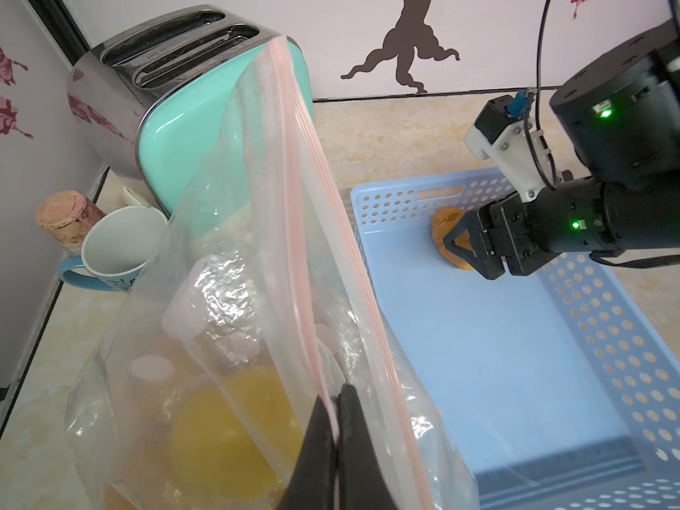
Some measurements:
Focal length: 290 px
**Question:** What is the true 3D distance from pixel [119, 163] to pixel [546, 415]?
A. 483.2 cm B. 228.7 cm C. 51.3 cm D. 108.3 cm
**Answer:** C. 51.3 cm

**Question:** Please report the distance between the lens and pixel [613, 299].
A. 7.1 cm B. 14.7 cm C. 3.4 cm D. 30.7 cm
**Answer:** D. 30.7 cm

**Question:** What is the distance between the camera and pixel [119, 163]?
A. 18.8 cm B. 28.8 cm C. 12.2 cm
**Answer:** B. 28.8 cm

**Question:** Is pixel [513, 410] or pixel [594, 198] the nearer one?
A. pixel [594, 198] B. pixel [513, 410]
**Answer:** A. pixel [594, 198]

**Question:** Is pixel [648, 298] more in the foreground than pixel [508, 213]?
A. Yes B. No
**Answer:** B. No

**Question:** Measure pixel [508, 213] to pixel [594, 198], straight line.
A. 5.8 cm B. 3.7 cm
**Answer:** A. 5.8 cm

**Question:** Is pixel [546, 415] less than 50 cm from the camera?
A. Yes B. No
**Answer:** A. Yes

